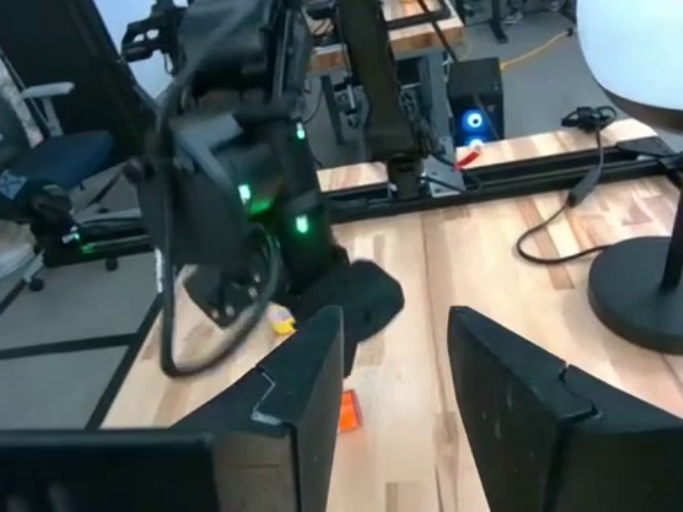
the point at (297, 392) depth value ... 68 millimetres
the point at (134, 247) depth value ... 822 millimetres
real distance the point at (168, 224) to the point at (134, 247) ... 626 millimetres
